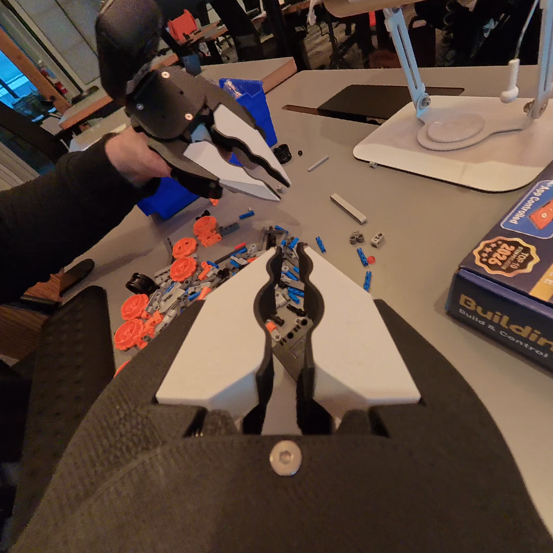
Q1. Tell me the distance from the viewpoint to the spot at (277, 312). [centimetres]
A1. About 27.6 cm from the camera.

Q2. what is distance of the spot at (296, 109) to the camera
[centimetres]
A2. 59.4 cm, roughly.

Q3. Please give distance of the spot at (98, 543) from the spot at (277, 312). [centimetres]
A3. It comes to 23.6 cm.

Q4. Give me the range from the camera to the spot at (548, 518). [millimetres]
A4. Depth: 129 mm.

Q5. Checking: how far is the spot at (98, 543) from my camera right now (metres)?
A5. Around 0.042 m.

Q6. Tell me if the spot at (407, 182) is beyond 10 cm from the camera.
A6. Yes

